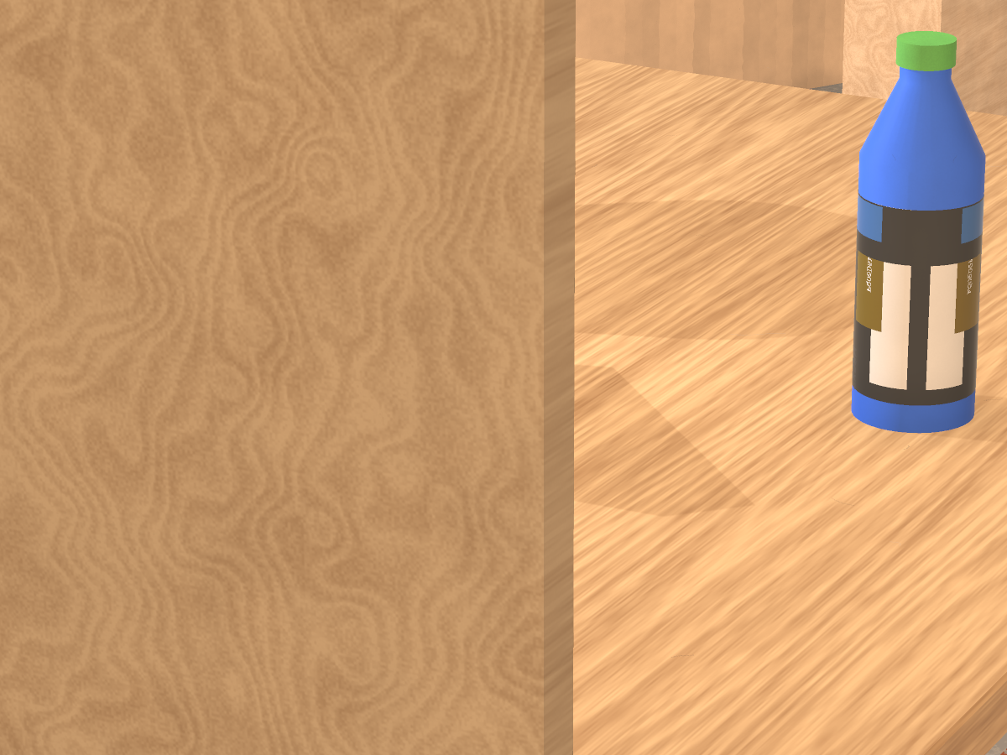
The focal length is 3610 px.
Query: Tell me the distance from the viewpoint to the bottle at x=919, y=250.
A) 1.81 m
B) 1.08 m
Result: A) 1.81 m
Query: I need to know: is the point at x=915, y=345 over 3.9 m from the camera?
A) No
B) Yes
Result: A) No
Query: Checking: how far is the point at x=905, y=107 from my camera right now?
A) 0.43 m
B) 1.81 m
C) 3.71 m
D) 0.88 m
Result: B) 1.81 m
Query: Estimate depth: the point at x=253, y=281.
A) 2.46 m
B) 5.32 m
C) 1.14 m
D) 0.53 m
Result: C) 1.14 m
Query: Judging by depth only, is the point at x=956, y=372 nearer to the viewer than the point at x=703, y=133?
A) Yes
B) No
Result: A) Yes
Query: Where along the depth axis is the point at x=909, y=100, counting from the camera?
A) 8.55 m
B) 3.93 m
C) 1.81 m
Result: C) 1.81 m
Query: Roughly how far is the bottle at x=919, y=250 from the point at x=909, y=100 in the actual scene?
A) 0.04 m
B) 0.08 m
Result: B) 0.08 m
